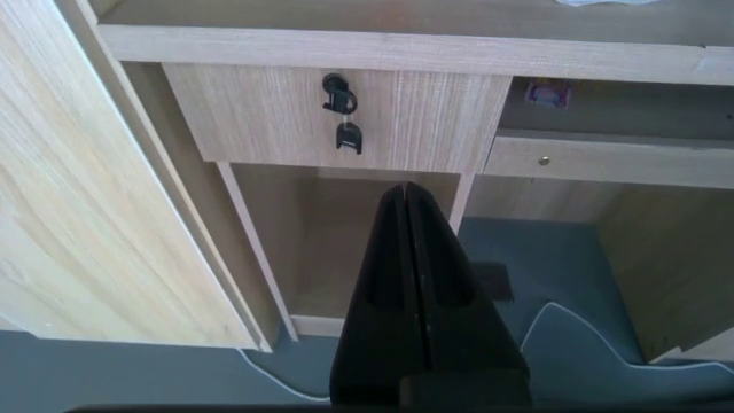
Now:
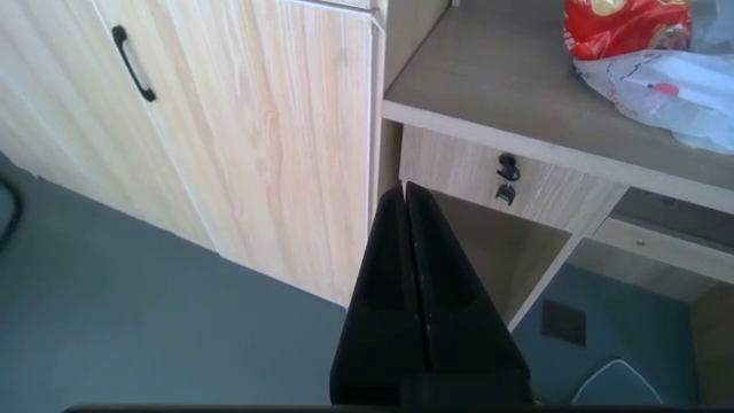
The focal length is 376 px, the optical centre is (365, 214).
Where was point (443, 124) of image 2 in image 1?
[213, 45]
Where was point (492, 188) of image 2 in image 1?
[330, 135]
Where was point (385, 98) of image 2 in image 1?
[103, 22]
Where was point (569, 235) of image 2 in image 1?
[457, 177]
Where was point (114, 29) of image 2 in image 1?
out of view
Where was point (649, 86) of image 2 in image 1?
out of view
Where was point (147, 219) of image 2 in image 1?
out of view
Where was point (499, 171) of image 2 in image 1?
[326, 104]
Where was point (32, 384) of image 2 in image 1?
out of view
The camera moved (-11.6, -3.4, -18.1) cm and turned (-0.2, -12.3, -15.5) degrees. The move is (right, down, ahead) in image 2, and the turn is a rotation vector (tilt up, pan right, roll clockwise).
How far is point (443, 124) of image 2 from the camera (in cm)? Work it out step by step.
Match in image 1: (213, 45)
Lens distortion: small
Without the rotation = (213, 45) rotated by (0.2, 12.3, 15.5) degrees = (347, 29)
Disparity in x = 347 − 443 = -96 px
Pixels from centre = 347 − 365 = -18 px
Depth = (focal length × move right − pixels from centre × move ahead) / disparity = (376 × (-11.6) − (-18) × (-18.1)) / (-96) = (-4361.6 − 325.8) / (-96) = -4687.4 / (-96) = 48.8 cm
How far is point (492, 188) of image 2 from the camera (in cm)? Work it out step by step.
Match in image 1: (330, 135)
Lens distortion: small
Without the rotation = (330, 135) rotated by (0.2, 12.3, 15.5) degrees = (433, 137)
Disparity in x = 433 − 492 = -59 px
Pixels from centre = 433 − 365 = 68 px
Depth = (focal length × move right − pixels from centre × move ahead) / disparity = (376 × (-11.6) − 68 × (-18.1)) / (-59) = (-4361.6 − (-1230.8)) / (-59) = -3130.8 / (-59) = 53.1 cm
